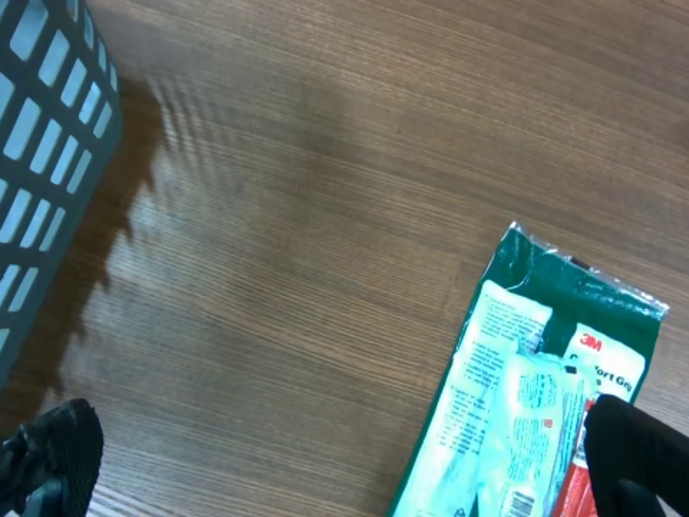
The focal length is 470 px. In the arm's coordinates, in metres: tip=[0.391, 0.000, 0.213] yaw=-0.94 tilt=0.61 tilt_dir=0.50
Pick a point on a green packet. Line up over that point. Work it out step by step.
Green packet: at (551, 308)
Going straight down, the gripper lands at: (311, 357)
Gap right in the image ≈ 0.165 m
Gap up in the image ≈ 0.034 m
Image right, in the arm's axes = (cos(yaw), sin(yaw)) = (cos(-0.94), sin(-0.94)) = (0.590, -0.808)
Image up, in the arm's axes = (-sin(yaw), cos(yaw)) = (0.808, 0.590)
Move = gap right × image right + gap up × image up = 0.165 × (0.590, -0.808) + 0.034 × (0.808, 0.590) = (0.125, -0.113) m
Target = tip + move = (0.391, 0.000) + (0.125, -0.113) = (0.516, -0.113) m
Length of the move = √(0.125² + (-0.113)²) = 0.169 m
Lined up already (within 0.02 m)? 0.169 ≥ 0.02, so no
